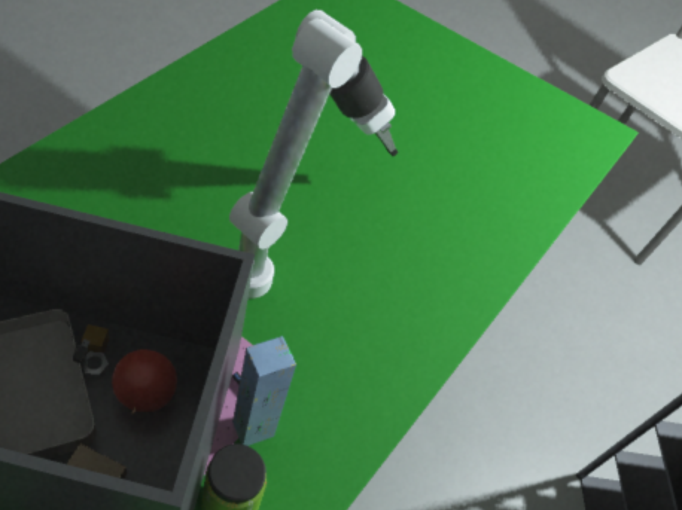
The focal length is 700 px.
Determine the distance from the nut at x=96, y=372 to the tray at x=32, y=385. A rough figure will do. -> A straight line from the nut at x=96, y=372 to the tray at x=32, y=385 would be 3 inches long.
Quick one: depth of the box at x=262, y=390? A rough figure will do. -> The box at x=262, y=390 lies at roughly 30 inches from the camera.
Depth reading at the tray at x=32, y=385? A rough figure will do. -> Measured from the camera, the tray at x=32, y=385 is 34 inches away.
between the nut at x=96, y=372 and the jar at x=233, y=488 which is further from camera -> Given the nut at x=96, y=372 and the jar at x=233, y=488, the farther one from the lens is the nut.
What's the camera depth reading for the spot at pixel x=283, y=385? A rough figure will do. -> Looking through the camera, the spot at pixel x=283, y=385 is about 31 inches away.
